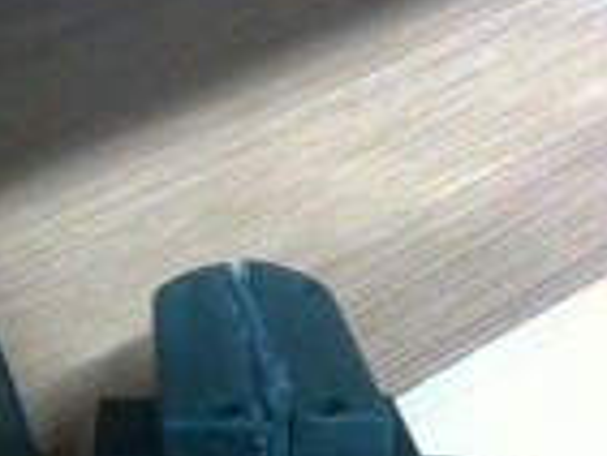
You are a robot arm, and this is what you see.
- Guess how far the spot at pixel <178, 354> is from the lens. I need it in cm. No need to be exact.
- Close to 8 cm.
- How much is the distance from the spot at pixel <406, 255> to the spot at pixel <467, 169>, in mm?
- Looks like 19 mm.
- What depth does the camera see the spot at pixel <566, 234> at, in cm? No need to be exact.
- Depth: 14 cm.
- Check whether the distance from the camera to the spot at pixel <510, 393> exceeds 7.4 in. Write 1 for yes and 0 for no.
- 0
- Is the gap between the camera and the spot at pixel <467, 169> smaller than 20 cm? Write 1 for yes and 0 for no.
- 1
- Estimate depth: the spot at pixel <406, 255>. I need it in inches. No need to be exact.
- About 5 in from the camera.
